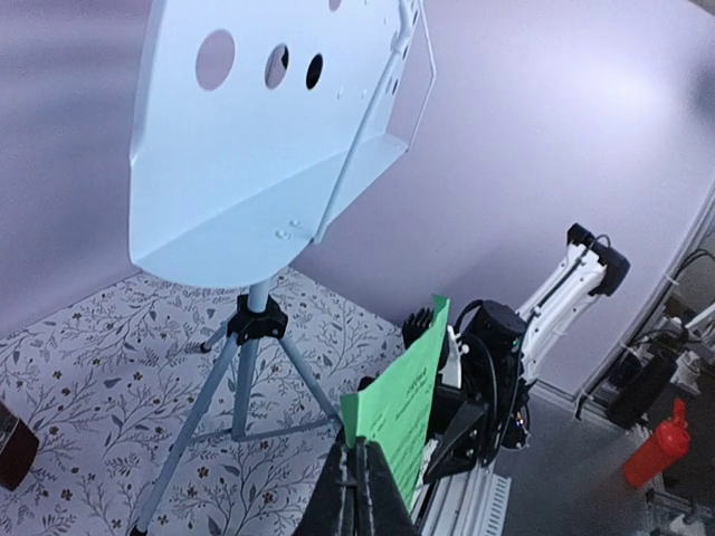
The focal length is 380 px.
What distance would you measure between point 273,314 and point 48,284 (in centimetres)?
51.7

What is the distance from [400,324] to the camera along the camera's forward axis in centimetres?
93.8

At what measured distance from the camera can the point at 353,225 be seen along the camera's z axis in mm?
895

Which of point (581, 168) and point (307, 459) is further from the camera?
point (581, 168)

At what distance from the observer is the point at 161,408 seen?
1.659ft

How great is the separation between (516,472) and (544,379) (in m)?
0.31

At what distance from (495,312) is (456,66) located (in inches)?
21.29

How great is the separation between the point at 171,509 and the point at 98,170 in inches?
22.31

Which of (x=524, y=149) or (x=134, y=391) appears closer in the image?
(x=134, y=391)

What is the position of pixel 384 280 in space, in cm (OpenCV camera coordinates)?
(7.3, 4.2, 91.1)

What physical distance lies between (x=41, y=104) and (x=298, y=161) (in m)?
0.52

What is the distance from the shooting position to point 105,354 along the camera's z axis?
21.41 inches

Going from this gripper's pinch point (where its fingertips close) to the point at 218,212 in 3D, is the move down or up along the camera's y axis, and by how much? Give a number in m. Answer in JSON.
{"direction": "up", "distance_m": 0.071}

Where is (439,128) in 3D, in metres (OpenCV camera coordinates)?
(0.177, -0.278, 0.742)

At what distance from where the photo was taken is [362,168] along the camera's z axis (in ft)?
0.91

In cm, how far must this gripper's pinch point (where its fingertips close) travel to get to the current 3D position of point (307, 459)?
49.3

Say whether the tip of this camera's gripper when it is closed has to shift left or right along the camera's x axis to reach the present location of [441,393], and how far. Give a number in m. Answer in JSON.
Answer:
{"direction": "right", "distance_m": 0.078}

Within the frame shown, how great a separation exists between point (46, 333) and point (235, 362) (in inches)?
14.32

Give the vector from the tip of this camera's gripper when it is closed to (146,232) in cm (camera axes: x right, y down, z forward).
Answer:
(-6.2, -6.1, 0.8)

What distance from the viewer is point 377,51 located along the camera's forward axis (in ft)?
0.84

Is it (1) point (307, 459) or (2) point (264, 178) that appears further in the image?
(1) point (307, 459)

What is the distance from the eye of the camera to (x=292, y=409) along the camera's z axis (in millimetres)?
592

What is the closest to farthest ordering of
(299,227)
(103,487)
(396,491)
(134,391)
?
(396,491) < (299,227) < (103,487) < (134,391)

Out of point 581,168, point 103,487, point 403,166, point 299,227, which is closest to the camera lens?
point 299,227

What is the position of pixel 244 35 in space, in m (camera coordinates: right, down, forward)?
(-0.036, -0.075, 0.106)

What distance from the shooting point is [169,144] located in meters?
0.10

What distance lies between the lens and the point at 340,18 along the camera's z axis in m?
0.17
